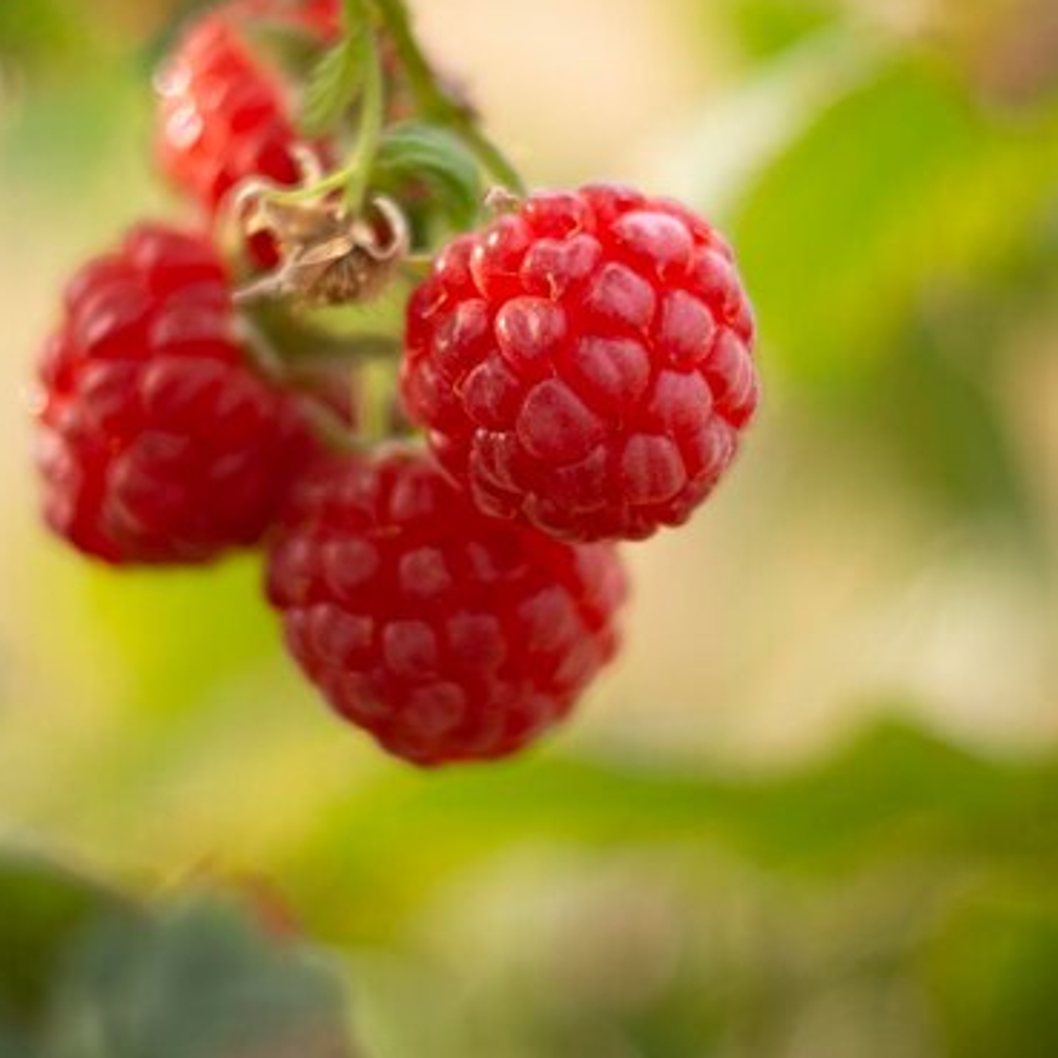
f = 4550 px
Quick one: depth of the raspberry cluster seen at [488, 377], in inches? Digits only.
9.3
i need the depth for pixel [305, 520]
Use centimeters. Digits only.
26.3
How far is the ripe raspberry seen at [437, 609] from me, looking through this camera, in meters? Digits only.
0.257
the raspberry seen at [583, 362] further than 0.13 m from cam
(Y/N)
Y.
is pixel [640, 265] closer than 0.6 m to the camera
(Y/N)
Y.
